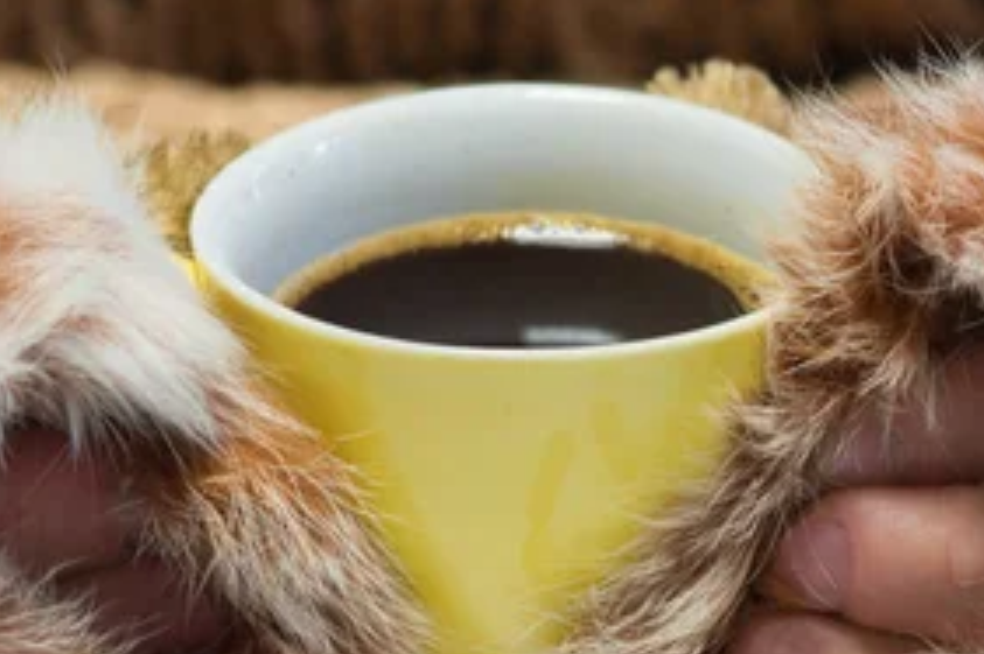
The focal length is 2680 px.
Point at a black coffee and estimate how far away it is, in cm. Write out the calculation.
Position in the image: (527, 285)
Edges: (281, 292), (758, 281)
Apparent span = sqrt((758 - 281)**2 + (292 - 281)**2) = 477 px
Real span ~ 7.0 cm
Depth = focal length * real span / apparent span = 2680 * 7.0 / 477 = 39.3 cm
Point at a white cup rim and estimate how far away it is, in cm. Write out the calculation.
Position in the image: (428, 110)
Edges: (190, 229), (807, 173)
Apparent span = sqrt((807 - 190)**2 + (229 - 173)**2) = 620 px
Real span ~ 8.8 cm
Depth = focal length * real span / apparent span = 2680 * 8.8 / 620 = 38.0 cm
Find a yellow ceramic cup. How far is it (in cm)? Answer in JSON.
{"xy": [495, 421], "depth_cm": 33.6}
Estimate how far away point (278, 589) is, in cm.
33.8
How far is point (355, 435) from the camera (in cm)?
34.2
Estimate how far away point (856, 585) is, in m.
0.346
